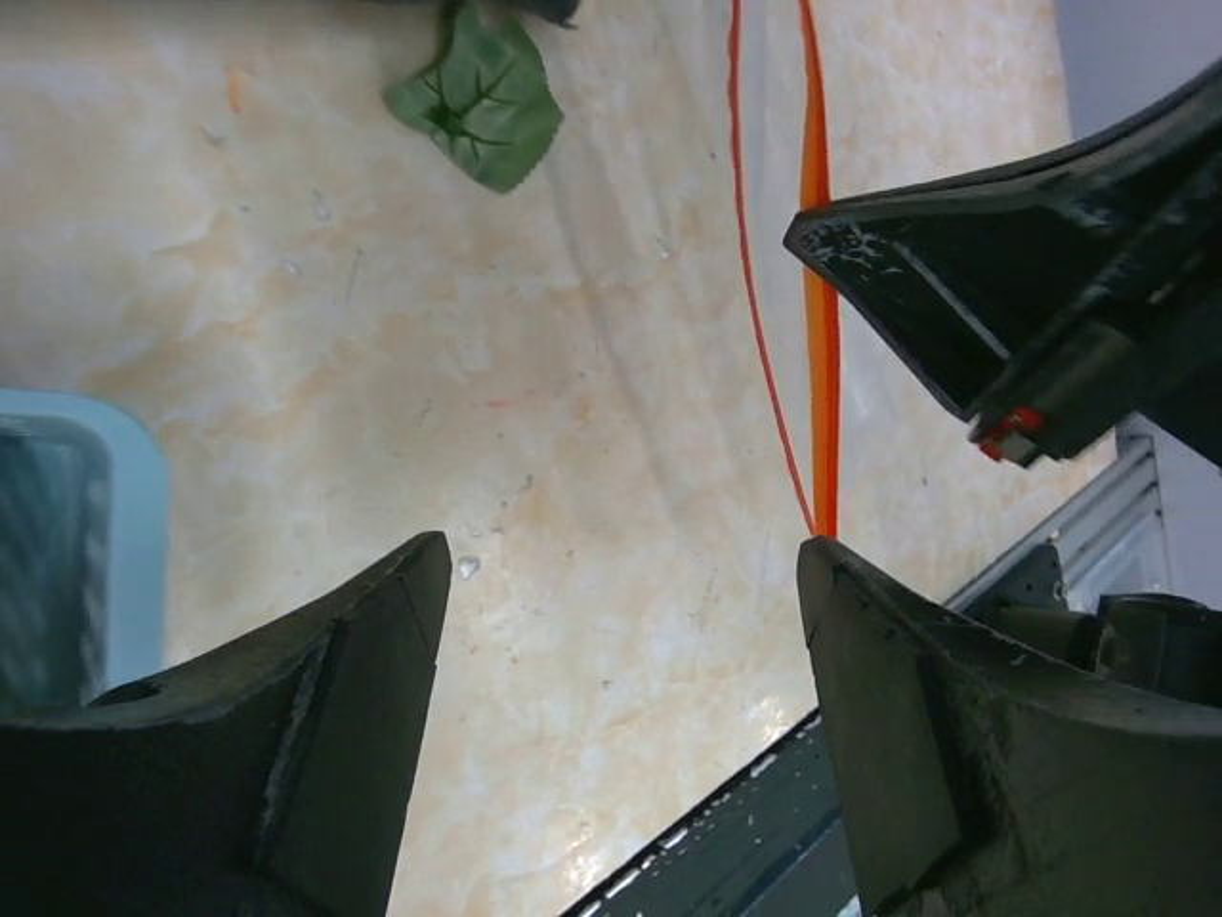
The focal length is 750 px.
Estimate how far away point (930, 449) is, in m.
0.483
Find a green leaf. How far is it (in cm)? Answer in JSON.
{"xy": [485, 106], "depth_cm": 29.6}
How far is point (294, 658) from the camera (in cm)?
8.6
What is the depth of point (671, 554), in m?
0.361
